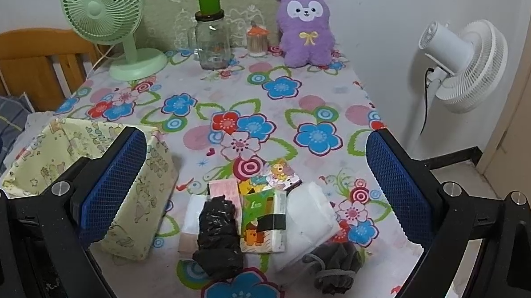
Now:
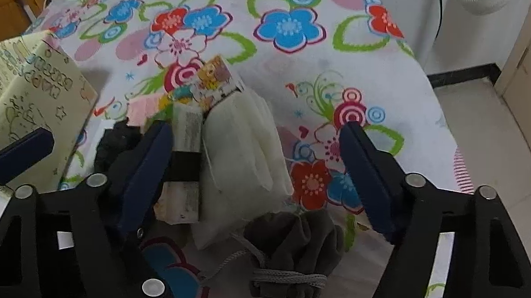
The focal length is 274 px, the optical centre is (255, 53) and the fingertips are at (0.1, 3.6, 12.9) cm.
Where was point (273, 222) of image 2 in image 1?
[330, 245]
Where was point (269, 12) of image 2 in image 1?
[302, 124]
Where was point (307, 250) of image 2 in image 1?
[345, 260]
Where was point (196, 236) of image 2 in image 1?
[278, 262]
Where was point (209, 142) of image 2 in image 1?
[290, 208]
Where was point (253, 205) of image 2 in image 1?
[322, 237]
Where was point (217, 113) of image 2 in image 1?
[295, 194]
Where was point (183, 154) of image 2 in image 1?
[278, 215]
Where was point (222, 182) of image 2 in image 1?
[303, 227]
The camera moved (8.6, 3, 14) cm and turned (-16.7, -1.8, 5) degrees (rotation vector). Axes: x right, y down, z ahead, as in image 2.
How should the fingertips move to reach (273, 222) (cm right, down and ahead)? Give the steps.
In image 1: (330, 245)
Lens distortion: too large to triangulate
Depth ≈ 12.3 cm
Right of the camera ≈ 0.9 cm
Down from the camera ≈ 8.9 cm
Offset = (right, down, depth) − fingertips = (0.9, 8.9, 12.3) − (0.1, 3.6, 12.9) = (0.8, 5.3, -0.6) cm
Would the fingertips close on that exact spot? no
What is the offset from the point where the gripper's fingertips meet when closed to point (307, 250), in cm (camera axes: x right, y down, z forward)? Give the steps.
In image 1: (345, 260)
Lens distortion: too large to triangulate
Depth ≈ 11.1 cm
Right of the camera ≈ 2.7 cm
Down from the camera ≈ 10.1 cm
Offset = (right, down, depth) − fingertips = (2.7, 10.1, 11.1) − (0.1, 3.6, 12.9) = (2.6, 6.5, -1.8) cm
Would the fingertips close on that exact spot? no
